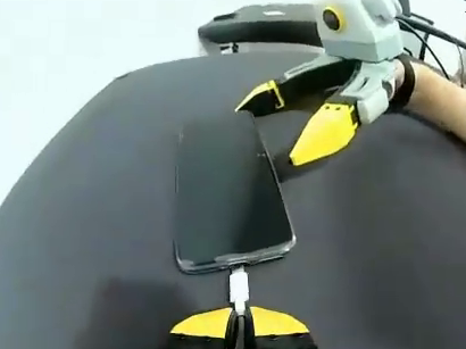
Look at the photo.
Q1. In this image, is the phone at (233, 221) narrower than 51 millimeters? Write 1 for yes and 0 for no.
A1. 0

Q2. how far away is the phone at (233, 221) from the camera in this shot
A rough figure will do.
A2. approximately 6 inches

